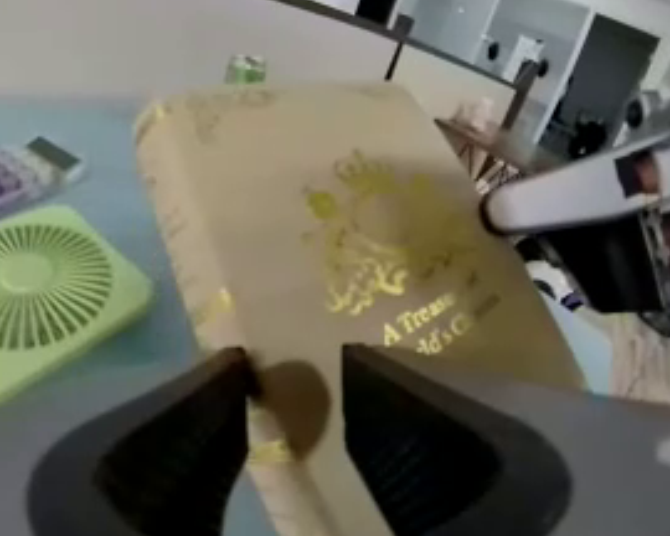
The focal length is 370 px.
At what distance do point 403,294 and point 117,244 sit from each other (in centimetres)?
26.3

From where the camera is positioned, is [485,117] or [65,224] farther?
[485,117]

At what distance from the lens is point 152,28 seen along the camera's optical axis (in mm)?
506

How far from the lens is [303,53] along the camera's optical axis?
79.9 cm

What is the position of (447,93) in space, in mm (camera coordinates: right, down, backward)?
(529, -760, -1539)

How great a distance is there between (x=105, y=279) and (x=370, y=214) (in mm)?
189

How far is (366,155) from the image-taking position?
0.528ft

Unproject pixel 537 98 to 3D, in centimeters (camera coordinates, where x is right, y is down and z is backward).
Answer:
(256.7, -195.3, -408.1)

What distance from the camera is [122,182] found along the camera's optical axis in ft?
1.22

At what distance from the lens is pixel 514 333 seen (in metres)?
0.17

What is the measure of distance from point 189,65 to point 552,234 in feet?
2.25

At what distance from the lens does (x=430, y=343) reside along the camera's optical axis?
0.496 feet

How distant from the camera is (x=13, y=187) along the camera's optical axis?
0.26 m

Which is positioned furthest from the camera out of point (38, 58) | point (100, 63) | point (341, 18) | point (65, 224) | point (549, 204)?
point (341, 18)

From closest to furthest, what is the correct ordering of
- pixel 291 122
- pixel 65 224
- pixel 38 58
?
1. pixel 291 122
2. pixel 65 224
3. pixel 38 58

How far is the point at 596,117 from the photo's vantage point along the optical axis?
149.47 inches

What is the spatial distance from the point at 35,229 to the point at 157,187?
190mm

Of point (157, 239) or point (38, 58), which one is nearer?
point (157, 239)

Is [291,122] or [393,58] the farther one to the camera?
[393,58]

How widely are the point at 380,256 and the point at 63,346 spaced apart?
0.597 ft

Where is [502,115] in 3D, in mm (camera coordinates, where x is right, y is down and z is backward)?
(1203, -1009, -2396)

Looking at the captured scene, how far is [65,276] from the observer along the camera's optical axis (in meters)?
0.21

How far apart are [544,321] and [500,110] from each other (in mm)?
2575
